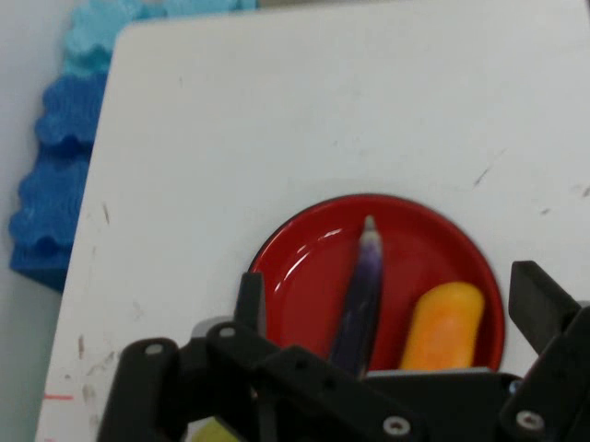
How long would a straight line from the spot at x=475, y=294 to the spot at x=356, y=59 be (cm)? Use a full sentence.
The distance from the spot at x=475, y=294 to the spot at x=356, y=59 is 32.3cm.

Relative to the camera, is the spot at x=457, y=390 nearer than the spot at x=356, y=59? True or false?
True.

Estimate depth: the spot at x=496, y=292. Measure in cm. Use a full sentence.
The range from the camera to the spot at x=496, y=292 is 49.2cm.

Compute the norm of the vector from the spot at x=320, y=342 to the spot at x=496, y=292. Measure in cm. Use a full sentence.
Taking depth into account, the spot at x=320, y=342 and the spot at x=496, y=292 are 16.6cm apart.

Distance between the spot at x=376, y=163 and the spot at x=457, y=390 please
Measure in cm. Use a full sentence.
distance from the spot at x=376, y=163 to the spot at x=457, y=390 is roughly 50.6cm

What depth does the camera see the spot at x=320, y=342 at (cm)? Tell me briefly.
The camera is separated from the spot at x=320, y=342 by 53.2cm.

depth from camera for the spot at x=376, y=163
Measure in cm. Tell me briefly.
The depth of the spot at x=376, y=163 is 60.7cm.

Of the spot at x=269, y=84 and the spot at x=475, y=294, which lies nearer to the camera? Use a full sentence.
From the camera's viewpoint, the closer of the spot at x=269, y=84 and the spot at x=475, y=294 is the spot at x=475, y=294.

